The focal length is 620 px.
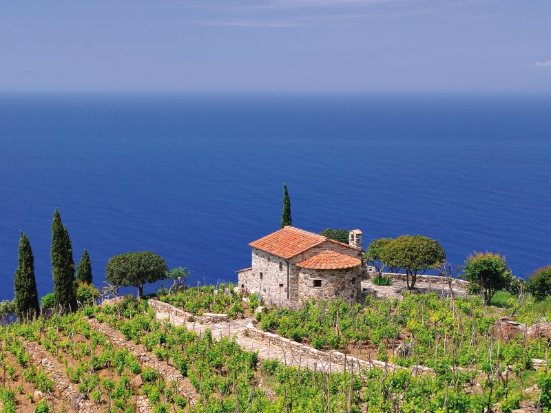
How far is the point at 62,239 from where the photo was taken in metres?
42.2

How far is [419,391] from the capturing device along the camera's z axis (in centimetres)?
2145

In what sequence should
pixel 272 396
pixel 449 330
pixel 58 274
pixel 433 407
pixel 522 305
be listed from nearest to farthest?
pixel 433 407
pixel 272 396
pixel 449 330
pixel 522 305
pixel 58 274

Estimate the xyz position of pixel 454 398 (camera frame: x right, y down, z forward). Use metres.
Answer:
(5.72, 6.17, 19.95)

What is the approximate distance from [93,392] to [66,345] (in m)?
6.10

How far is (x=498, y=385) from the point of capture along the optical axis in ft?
71.5

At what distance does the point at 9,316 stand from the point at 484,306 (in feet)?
129

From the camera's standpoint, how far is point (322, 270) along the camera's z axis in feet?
119

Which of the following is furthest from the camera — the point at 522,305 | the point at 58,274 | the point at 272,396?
the point at 58,274

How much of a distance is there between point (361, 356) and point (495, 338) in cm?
600

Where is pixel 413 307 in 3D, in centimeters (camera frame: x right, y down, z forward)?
(754, 551, 3400)

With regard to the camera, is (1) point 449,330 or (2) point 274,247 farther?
(2) point 274,247

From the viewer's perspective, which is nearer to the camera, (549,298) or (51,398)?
(51,398)

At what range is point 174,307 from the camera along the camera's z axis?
37469 mm

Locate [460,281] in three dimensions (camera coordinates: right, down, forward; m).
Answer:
(14.47, 5.85, 48.75)

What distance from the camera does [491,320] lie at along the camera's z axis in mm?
29766

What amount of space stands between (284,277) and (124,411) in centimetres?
1521

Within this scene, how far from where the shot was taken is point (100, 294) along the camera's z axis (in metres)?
44.7

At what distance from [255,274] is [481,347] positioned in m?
17.7

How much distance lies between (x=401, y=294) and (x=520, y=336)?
41.0 feet

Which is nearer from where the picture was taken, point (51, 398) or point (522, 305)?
point (51, 398)

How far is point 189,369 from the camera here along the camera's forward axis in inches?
1061

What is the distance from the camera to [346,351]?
29.0 m
